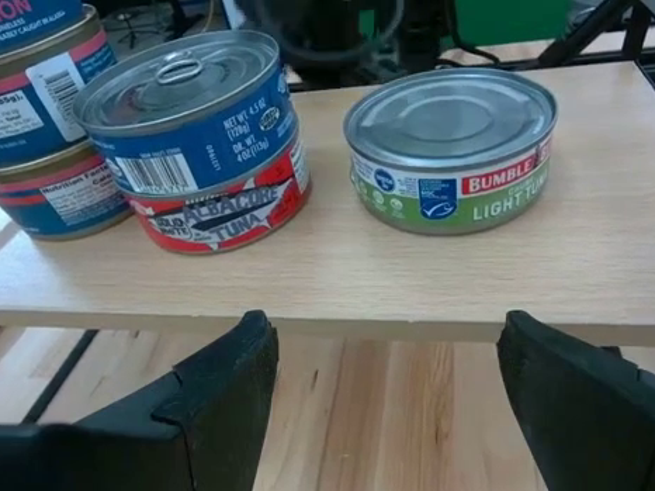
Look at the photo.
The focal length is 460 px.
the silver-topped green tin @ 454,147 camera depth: 16.5 centimetres
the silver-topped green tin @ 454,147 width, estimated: 7.4 centimetres
